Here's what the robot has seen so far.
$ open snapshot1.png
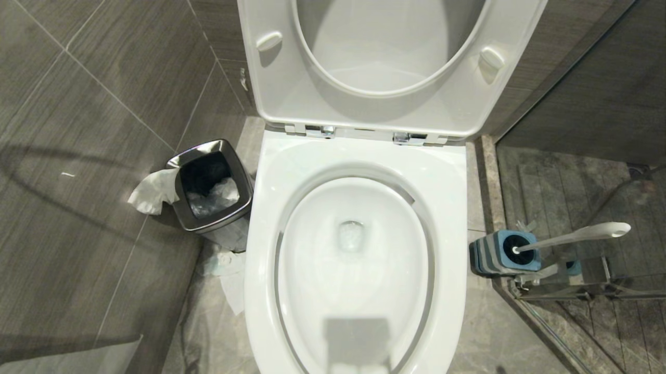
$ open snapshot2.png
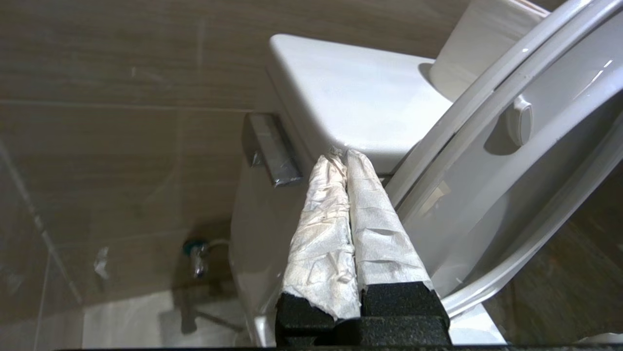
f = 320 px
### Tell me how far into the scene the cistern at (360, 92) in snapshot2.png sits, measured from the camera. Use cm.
28.5

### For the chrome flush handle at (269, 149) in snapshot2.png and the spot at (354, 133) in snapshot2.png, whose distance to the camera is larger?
chrome flush handle at (269, 149) in snapshot2.png

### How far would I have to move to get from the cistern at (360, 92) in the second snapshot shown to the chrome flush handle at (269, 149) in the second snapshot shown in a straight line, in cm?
9.6

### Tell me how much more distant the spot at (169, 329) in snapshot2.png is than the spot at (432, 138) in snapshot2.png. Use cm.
53.7

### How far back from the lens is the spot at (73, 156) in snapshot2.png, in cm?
44.3

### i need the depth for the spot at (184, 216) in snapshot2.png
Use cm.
61.7

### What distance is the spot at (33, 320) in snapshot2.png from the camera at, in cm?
45.4

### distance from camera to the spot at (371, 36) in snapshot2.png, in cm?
48.1

